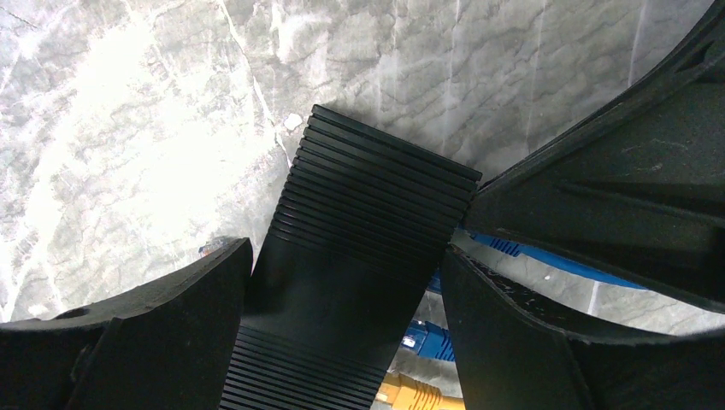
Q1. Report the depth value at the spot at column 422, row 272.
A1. 14.0 cm

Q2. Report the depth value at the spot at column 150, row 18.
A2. 14.6 cm

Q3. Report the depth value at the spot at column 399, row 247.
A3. 13.7 cm

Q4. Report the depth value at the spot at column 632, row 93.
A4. 11.7 cm

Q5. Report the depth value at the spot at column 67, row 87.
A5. 15.3 cm

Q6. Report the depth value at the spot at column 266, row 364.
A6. 14.6 cm

